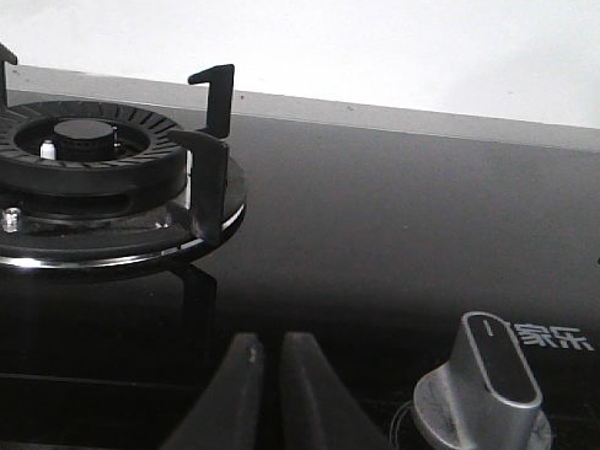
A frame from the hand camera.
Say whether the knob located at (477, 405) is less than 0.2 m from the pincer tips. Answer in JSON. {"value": true}
